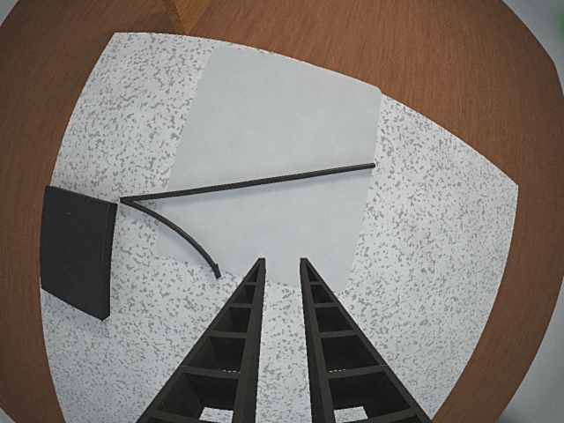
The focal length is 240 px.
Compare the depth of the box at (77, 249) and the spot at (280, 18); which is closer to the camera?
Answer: the box at (77, 249)
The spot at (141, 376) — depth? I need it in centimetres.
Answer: ~26.4 cm
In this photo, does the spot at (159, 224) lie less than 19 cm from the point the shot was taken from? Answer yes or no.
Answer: no
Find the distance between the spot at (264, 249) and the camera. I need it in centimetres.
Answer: ~28.1 cm
